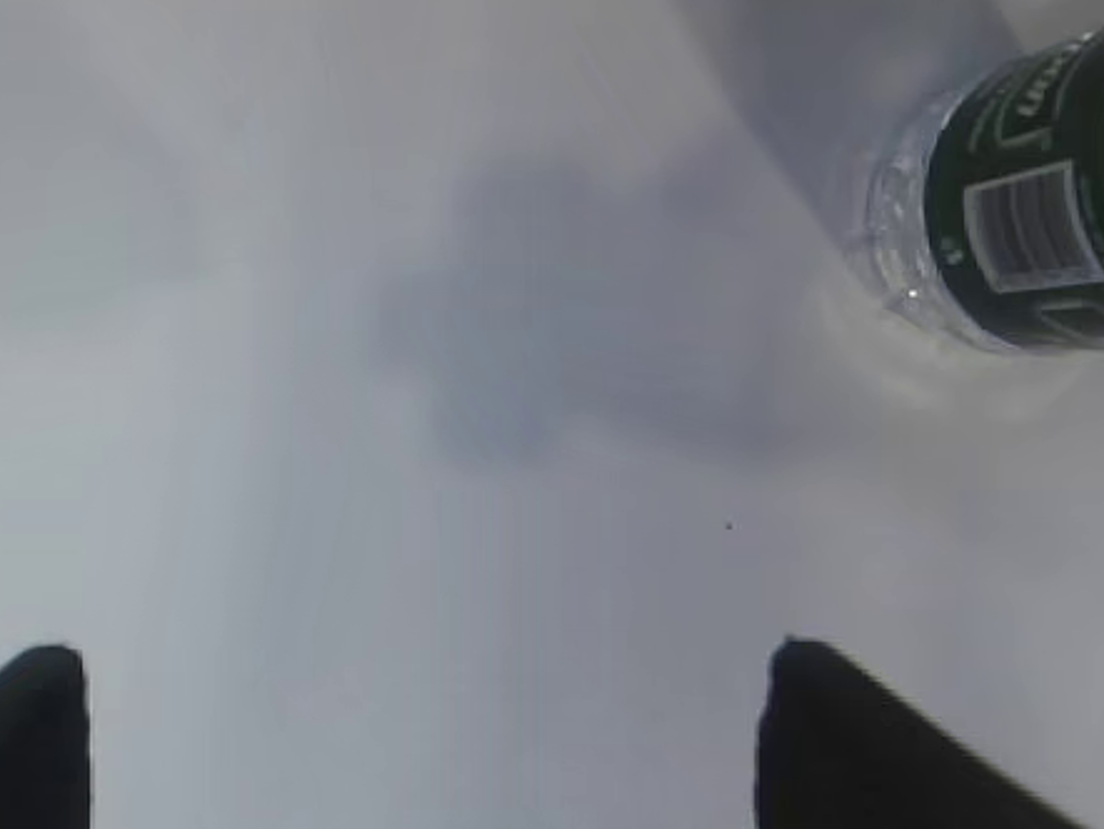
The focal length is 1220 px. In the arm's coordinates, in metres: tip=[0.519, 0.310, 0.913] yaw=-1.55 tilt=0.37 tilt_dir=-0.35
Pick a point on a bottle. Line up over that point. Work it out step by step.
Bottle: pixel (1032, 210)
Going straight down, the gripper lands at: (323, 544)
Error right in the image ≈ 0.116 m
Error up in the image ≈ 0.065 m
Image right, in the arm's axes = (cos(yaw), sin(yaw)) = (cos(-1.55), sin(-1.55)) = (0.021, -1.000)
Image up, in the arm's axes = (-sin(yaw), cos(yaw)) = (1.000, 0.021)
Move = error right × image right + error up × image up = 0.116 × (0.021, -1.000) + 0.065 × (1.000, 0.021) = (0.067, -0.115) m
Target = tip + move = (0.519, 0.310) + (0.067, -0.115) = (0.586, 0.195) m
Distance to move = √(0.067² + (-0.115)²) = 0.133 m
Already lined up (within 0.02 m)? 0.133 ≥ 0.02, so no
